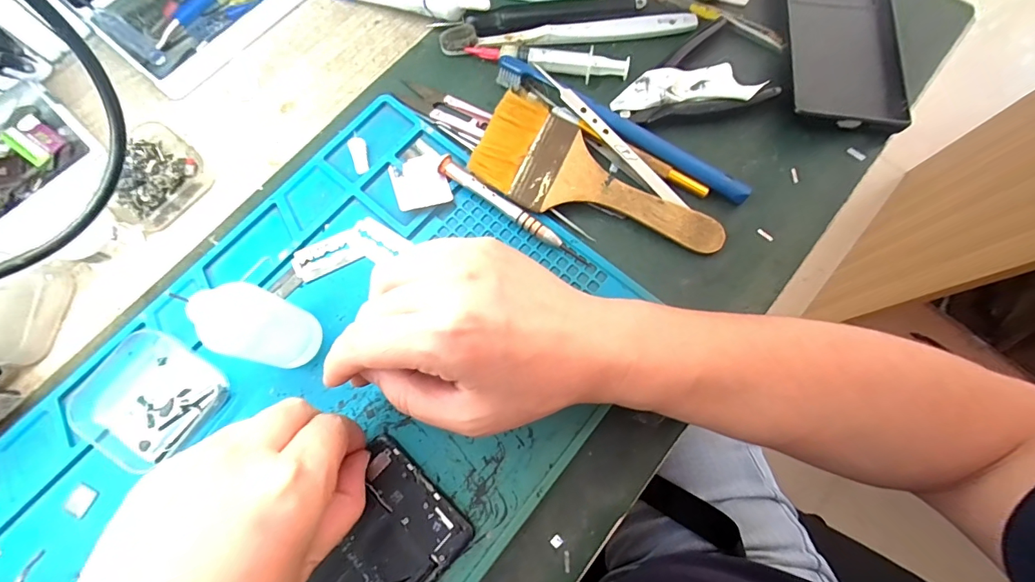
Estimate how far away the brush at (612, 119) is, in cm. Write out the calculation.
Opposite edges: (498, 60), (747, 198)
Actual size parallel to the image plane ≈ 18.7 cm
Apparent size = √((747 − 498)² + (198 − 60)²) = 285 px
Focal length ≈ 440 px
Distance = focal length × actual size / apparent size = 440 × 18.7 / 285 = 28.9 cm
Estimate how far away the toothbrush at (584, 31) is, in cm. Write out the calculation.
Opposite edges: (440, 42), (697, 20)
Actual size parallel to the image plane ≈ 18.6 cm
Apparent size = √((697 − 440)² + (42 − 20)²) = 258 px
Distance = focal length × actual size / apparent size = 440 × 18.6 / 258 = 31.7 cm
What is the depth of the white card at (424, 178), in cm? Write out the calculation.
Opposite edges: (387, 170), (448, 157)
Actual size parallel to the image plane ≈ 4.0 cm
Apparent size = √((448 − 387)² + (170 − 157)²) = 62 px
Distance = focal length × actual size / apparent size = 440 × 4.0 / 62 = 28.4 cm
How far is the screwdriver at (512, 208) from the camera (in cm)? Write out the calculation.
Opposite edges: (440, 161), (587, 265)
Actual size parallel to the image plane ≈ 11.3 cm
Apparent size = √((587 − 440)² + (265 − 161)²) = 180 px
Distance = focal length × actual size / apparent size = 440 × 11.3 / 180 = 27.6 cm
